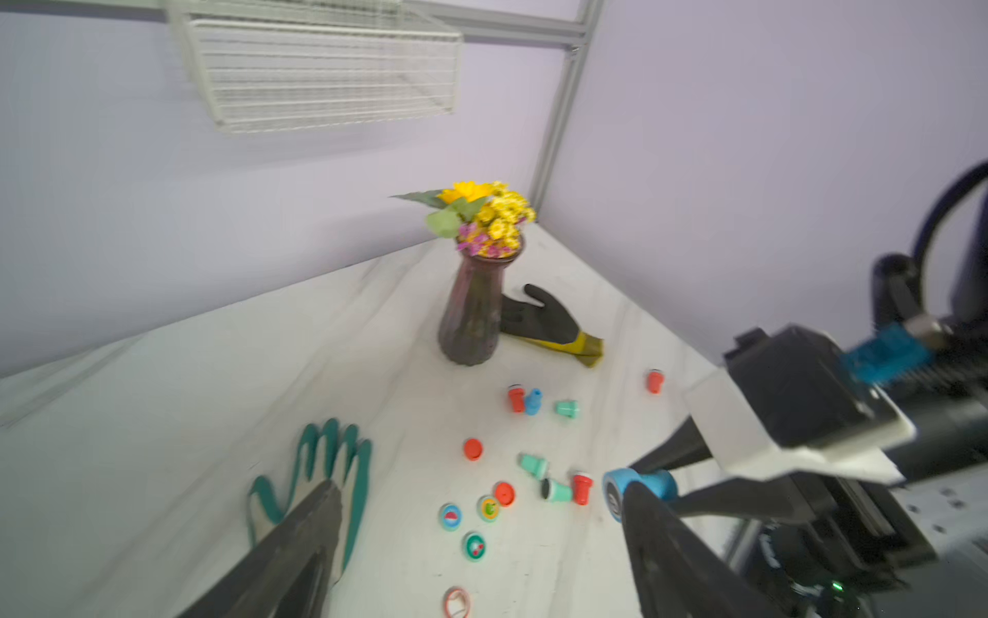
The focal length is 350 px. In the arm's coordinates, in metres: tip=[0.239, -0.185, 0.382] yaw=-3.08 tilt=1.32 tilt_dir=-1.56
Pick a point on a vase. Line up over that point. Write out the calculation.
Vase: at (474, 315)
Going straight down, the gripper lands: below the image
Error right in the image ≈ 0.028 m
Error up in the image ≈ 0.334 m
Image right, in the arm's axes = (cos(yaw), sin(yaw)) = (cos(-3.08), sin(-3.08)) = (-0.998, -0.062)
Image up, in the arm's axes = (-sin(yaw), cos(yaw)) = (0.062, -0.998)
Move = error right × image right + error up × image up = 0.028 × (-0.998, -0.062) + 0.334 × (0.062, -0.998) = (-0.007, -0.335) m
Target = tip + move = (0.239, -0.185) + (-0.007, -0.335) = (0.232, -0.520) m
Distance to move = √((-0.007)² + (-0.335)²) = 0.335 m
Already lined up (within 0.02 m)? 0.335 ≥ 0.02, so no
